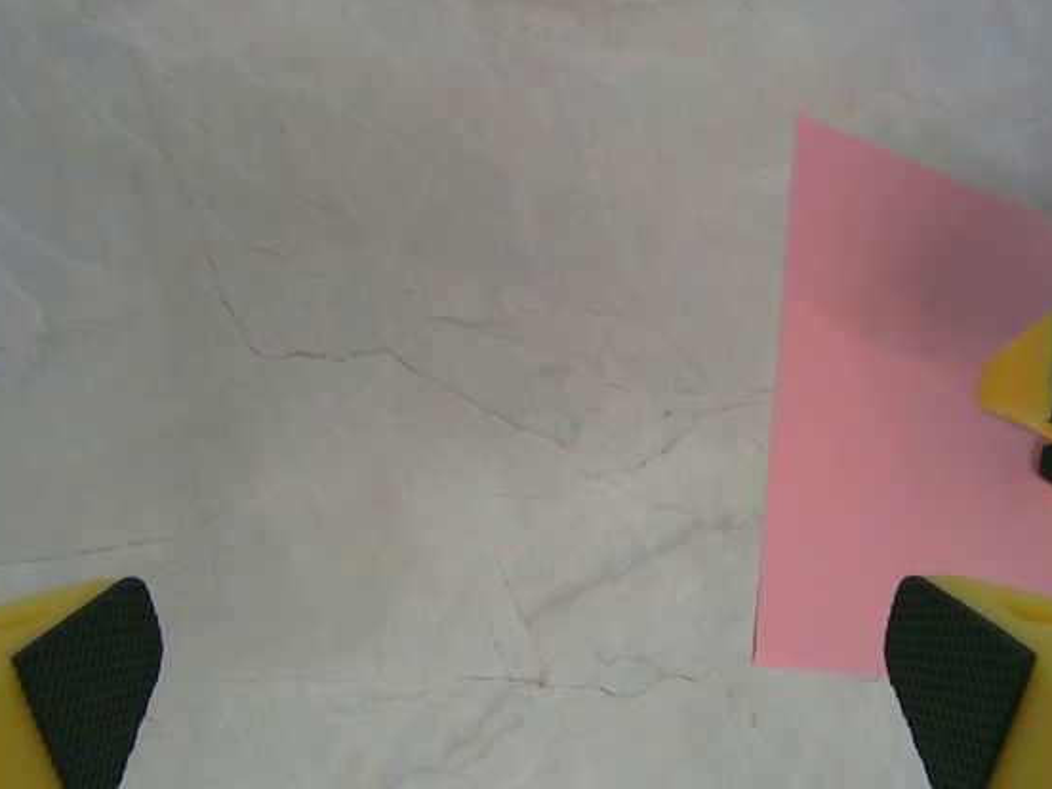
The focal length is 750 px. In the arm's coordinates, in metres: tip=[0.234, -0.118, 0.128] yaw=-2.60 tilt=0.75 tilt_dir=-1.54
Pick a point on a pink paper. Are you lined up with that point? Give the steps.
Pink paper: pixel (919, 273)
Going straight down, the gripper lands at: (337, 543)
Offset right in the picture ≈ 0.223 m
Offset up in the picture ≈ 0.093 m
Picture right, in the arm's axes = (cos(yaw), sin(yaw)) = (cos(-2.60), sin(-2.60)) = (-0.857, -0.516)
Picture up, in the arm's axes = (-sin(yaw), cos(yaw)) = (0.516, -0.857)
Move = offset right × picture right + offset up × picture up = 0.223 × (-0.857, -0.516) + 0.093 × (0.516, -0.857) = (-0.143, -0.195) m
New position = tip + move = (0.234, -0.118) + (-0.143, -0.195) = (0.091, -0.313) m
Distance to move = √((-0.143)² + (-0.195)²) = 0.242 m
Lined up (within 0.02 m)? 0.242 ≥ 0.02, so no
